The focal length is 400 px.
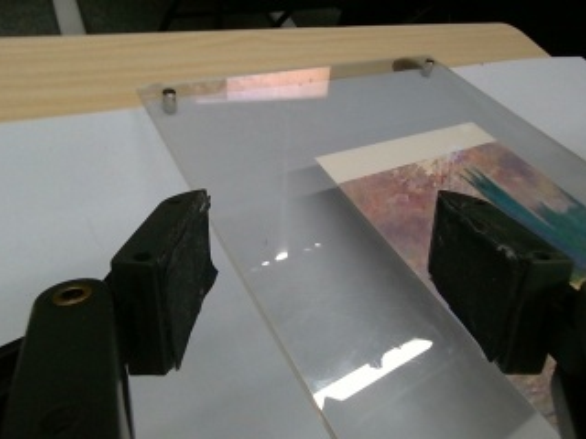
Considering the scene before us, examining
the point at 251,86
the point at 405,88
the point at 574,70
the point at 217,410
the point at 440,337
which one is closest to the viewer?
the point at 217,410

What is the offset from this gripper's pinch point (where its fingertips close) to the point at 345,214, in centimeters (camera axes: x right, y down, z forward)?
(2.0, -0.5, 11.7)

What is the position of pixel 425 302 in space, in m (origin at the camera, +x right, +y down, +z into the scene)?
(0.070, 0.044, 0.209)

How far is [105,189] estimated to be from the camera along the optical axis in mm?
198

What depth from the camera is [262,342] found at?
17.4cm

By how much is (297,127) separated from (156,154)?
9.2 centimetres

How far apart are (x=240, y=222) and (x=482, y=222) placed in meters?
0.14

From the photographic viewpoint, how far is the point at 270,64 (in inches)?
12.70

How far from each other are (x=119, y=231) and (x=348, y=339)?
0.12 m

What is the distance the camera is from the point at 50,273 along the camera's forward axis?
0.549 feet

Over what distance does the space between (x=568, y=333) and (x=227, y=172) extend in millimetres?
183

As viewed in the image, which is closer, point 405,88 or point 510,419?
point 510,419

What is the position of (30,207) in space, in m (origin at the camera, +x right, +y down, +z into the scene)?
(-0.121, -0.005, 0.182)

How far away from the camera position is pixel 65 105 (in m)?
0.25

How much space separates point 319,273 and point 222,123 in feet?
0.37

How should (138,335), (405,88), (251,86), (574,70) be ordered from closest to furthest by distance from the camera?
(138,335) → (251,86) → (405,88) → (574,70)

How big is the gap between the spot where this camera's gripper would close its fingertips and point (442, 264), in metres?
0.03

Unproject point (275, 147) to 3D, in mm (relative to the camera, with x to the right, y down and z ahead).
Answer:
(-11, -45, 246)

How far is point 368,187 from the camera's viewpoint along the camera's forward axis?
0.675 feet

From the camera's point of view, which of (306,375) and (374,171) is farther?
(374,171)

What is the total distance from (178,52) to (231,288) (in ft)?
0.69

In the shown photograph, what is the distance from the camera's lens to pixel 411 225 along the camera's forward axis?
7.49 inches

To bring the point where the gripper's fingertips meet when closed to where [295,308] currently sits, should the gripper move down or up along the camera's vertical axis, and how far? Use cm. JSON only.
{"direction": "down", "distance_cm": 4.0}

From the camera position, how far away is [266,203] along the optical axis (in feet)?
0.72

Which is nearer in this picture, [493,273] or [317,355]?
[493,273]

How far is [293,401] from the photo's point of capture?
0.536 feet

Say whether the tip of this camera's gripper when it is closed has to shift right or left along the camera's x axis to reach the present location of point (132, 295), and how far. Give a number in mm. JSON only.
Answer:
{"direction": "left", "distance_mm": 39}
